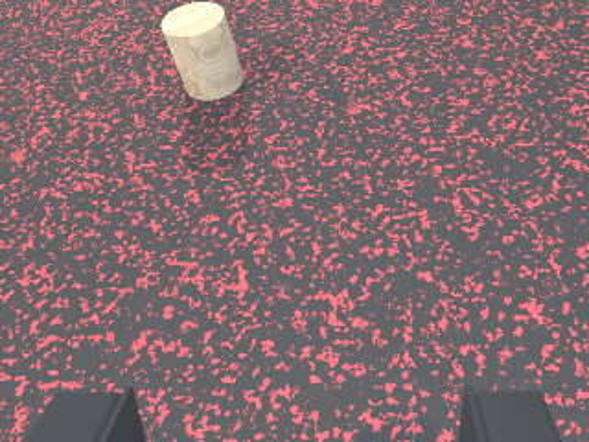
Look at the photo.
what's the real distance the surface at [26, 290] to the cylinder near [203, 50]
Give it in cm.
It comes to 12.6 cm.
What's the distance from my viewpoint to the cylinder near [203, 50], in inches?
About 10.4 in.
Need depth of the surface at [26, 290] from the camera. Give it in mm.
Close to 223 mm.
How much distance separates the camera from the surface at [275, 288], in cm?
20.1 cm or so.
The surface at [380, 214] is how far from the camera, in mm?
Estimated at 215 mm.
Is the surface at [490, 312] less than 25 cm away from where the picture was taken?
yep
